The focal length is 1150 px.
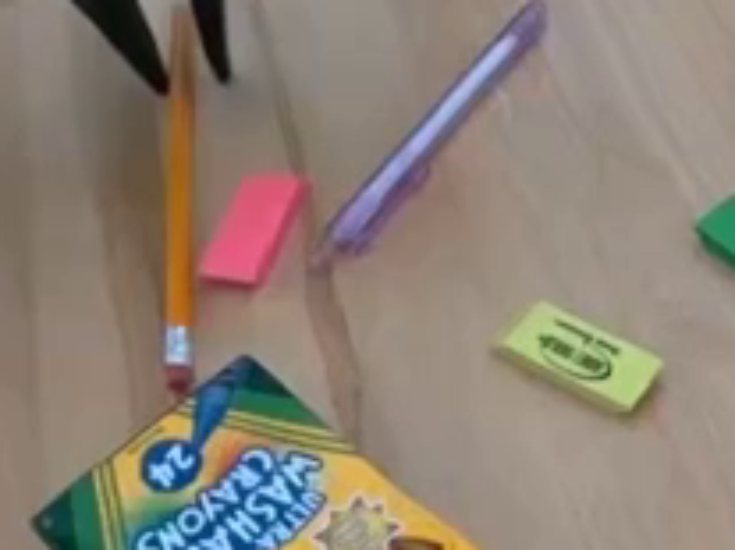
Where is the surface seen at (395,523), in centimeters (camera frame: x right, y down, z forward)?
(0.7, 6.1, 28.2)

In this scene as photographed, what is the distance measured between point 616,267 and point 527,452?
0.07 m

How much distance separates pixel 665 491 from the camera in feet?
0.99

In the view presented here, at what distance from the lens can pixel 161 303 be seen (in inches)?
14.86

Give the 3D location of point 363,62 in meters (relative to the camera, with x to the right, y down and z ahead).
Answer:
(0.001, -0.076, 0.435)

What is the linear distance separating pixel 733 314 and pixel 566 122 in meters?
0.10

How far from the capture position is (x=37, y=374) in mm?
368

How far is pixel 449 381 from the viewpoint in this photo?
33.8cm

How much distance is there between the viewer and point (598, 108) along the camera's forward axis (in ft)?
1.31

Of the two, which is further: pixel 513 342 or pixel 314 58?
pixel 314 58

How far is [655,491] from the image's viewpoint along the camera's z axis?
0.993 ft

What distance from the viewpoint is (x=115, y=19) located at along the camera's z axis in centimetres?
41.5

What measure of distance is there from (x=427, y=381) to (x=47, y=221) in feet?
0.49

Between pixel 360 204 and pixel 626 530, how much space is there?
5.62 inches

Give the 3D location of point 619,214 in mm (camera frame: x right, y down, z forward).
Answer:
(82, -20, 368)

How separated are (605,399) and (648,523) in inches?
1.53

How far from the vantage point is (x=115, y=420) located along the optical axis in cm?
35.2

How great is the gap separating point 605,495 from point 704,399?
0.138 ft

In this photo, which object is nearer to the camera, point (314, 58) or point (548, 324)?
point (548, 324)

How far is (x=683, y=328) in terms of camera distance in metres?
0.34
